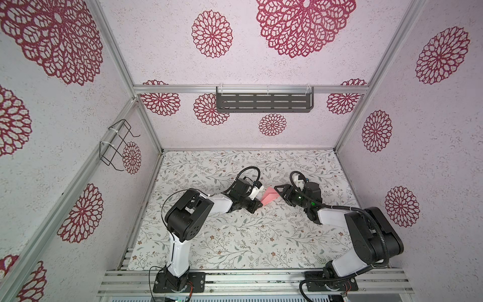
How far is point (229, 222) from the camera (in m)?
0.921
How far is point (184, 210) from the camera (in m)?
0.554
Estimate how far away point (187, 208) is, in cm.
58.4
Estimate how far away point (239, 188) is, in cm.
79.7
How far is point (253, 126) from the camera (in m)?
1.159
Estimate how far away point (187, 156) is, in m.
1.210
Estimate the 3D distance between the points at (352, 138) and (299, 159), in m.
0.342
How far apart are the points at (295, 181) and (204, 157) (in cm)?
59.8
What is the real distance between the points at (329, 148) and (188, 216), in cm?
109.2
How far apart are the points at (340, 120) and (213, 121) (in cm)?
76.2
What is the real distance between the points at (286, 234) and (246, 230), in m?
0.191
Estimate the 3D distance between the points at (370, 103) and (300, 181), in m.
0.576
